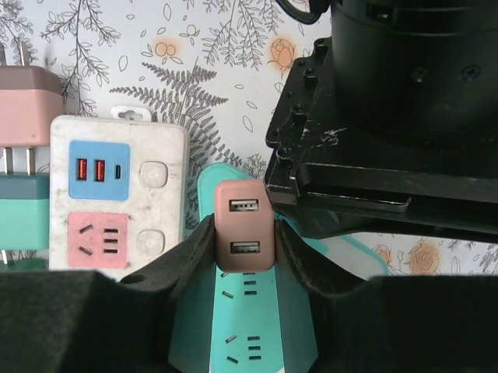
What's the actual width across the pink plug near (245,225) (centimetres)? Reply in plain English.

The physical width of the pink plug near (245,225) comes out to 2.5 centimeters.

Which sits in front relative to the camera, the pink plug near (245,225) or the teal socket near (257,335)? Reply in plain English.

Of the pink plug near (245,225) and the teal socket near (257,335), the camera is closer to the pink plug.

